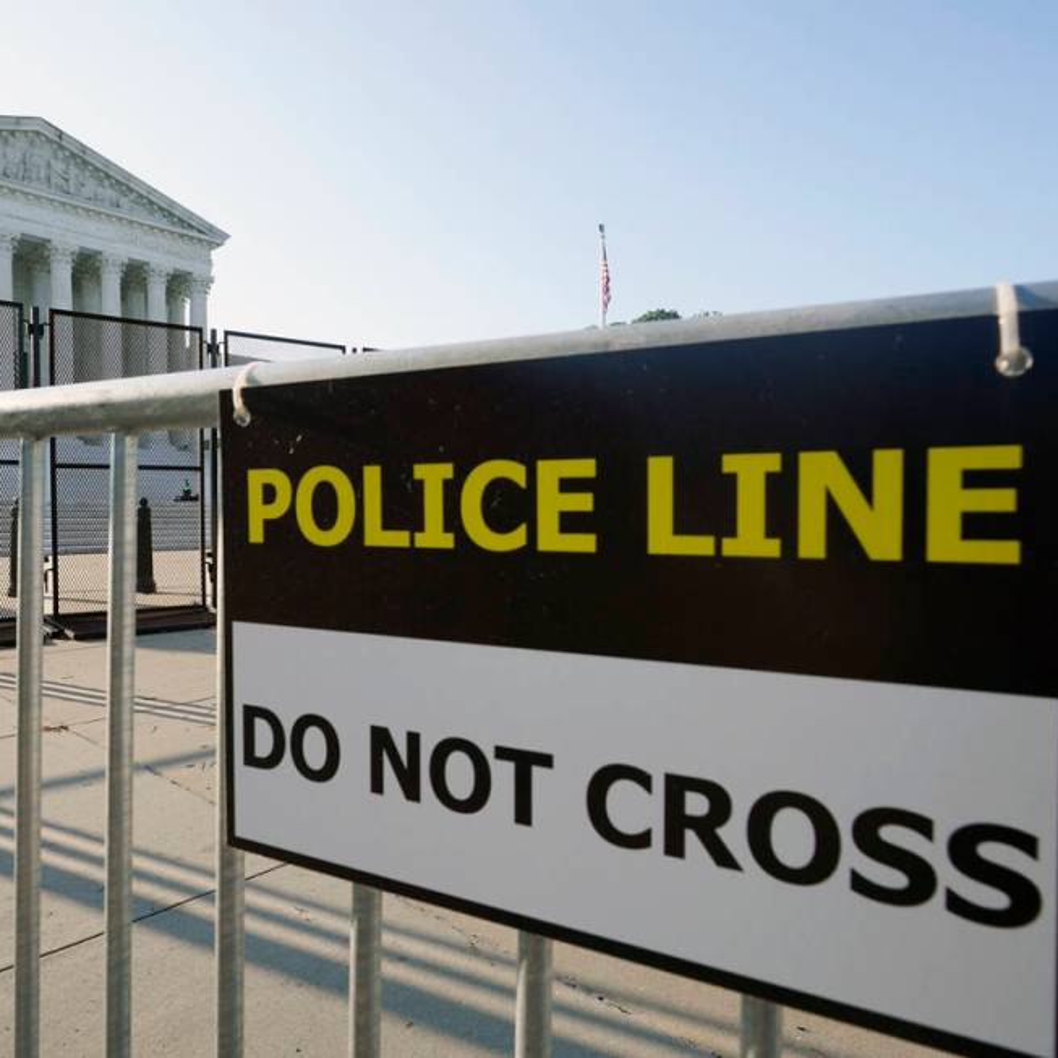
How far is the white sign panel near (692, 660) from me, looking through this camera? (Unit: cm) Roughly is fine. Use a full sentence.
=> From the look of it, the white sign panel near (692, 660) is 89 cm from the camera.
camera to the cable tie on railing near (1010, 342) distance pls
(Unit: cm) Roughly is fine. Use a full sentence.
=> The depth of the cable tie on railing near (1010, 342) is 78 cm.
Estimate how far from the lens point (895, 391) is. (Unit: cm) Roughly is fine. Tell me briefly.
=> Point (895, 391) sits 82 cm from the camera.
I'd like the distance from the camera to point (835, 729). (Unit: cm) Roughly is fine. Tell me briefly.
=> Point (835, 729) sits 85 cm from the camera.
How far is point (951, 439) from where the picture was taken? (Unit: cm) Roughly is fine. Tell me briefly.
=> The camera sees point (951, 439) at a depth of 80 cm.
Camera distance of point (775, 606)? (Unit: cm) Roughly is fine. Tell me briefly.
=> The distance from the camera to point (775, 606) is 87 cm.
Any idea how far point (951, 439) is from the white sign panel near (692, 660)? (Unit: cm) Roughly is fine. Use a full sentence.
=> Between point (951, 439) and the white sign panel near (692, 660), the distance is 24 cm.
